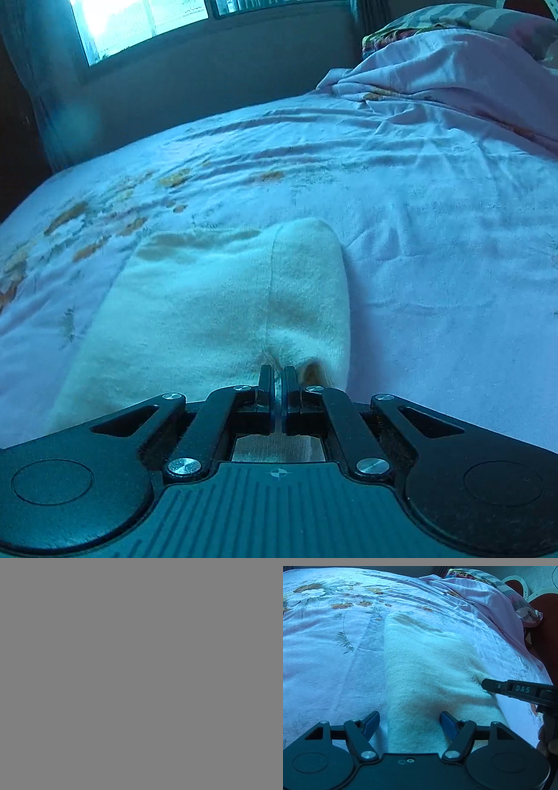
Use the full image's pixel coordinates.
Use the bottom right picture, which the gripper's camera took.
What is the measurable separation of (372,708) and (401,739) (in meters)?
0.06

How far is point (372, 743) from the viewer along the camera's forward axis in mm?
128

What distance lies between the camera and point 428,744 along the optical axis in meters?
0.12

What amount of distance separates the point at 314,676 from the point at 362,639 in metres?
0.11

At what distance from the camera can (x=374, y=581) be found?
1.682 ft

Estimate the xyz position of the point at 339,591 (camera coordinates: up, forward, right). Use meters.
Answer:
(0.282, 0.339, -0.256)

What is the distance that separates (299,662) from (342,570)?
34.98 inches

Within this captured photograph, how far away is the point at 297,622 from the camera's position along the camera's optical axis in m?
0.20

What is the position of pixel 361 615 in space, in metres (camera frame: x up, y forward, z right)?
(0.141, 0.277, -0.129)

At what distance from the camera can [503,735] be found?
78mm

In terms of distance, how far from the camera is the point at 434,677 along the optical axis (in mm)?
183

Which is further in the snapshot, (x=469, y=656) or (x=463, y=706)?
(x=469, y=656)

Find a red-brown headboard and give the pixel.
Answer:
[548,636]

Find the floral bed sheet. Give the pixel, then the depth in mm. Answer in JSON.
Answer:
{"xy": [319, 645], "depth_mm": 183}

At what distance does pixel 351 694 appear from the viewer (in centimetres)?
15.6

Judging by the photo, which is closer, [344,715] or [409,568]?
[344,715]

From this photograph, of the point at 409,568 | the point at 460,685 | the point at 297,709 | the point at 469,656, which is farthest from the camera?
the point at 409,568

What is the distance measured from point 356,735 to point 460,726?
0.245 ft

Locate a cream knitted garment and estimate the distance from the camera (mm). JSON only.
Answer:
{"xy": [424, 665], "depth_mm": 193}

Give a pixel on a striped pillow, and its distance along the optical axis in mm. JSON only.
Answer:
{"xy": [505, 589], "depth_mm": 668}

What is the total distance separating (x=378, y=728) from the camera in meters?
0.14
